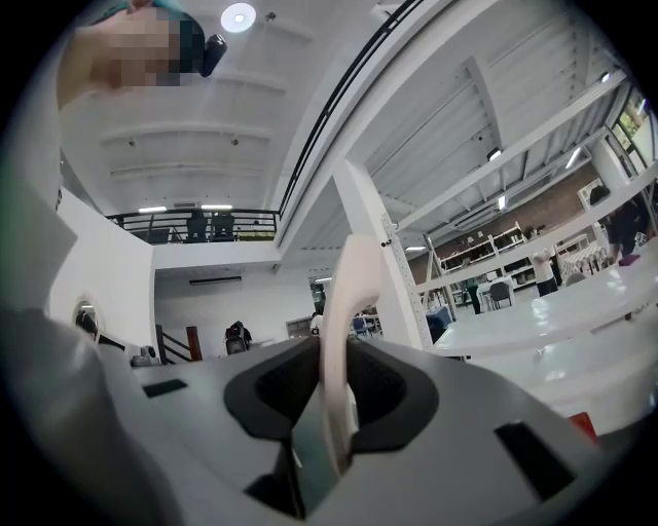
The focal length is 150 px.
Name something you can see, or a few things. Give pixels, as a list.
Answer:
- handset [344, 309]

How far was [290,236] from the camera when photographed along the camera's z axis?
2.535m

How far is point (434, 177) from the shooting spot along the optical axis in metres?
2.030

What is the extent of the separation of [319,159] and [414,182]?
1.564 metres

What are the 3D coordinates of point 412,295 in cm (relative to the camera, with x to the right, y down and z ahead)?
(51.4, 21.8, 91.4)

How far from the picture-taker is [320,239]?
336.5 centimetres

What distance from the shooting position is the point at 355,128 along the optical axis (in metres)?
1.051

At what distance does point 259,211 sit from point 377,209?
10.753 feet

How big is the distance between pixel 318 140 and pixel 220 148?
14.150 feet

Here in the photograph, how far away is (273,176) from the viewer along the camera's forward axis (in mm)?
3873

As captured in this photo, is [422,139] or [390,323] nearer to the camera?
[390,323]

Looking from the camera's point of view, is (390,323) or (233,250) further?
(233,250)

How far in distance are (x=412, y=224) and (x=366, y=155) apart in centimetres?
80.4

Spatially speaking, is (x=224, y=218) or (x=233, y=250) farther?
(x=224, y=218)

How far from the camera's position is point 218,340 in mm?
3050

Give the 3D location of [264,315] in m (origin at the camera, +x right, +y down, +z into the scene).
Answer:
(-1.797, 1.461, 3.823)

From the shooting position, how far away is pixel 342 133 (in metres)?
1.181

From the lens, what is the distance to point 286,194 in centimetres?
318.6
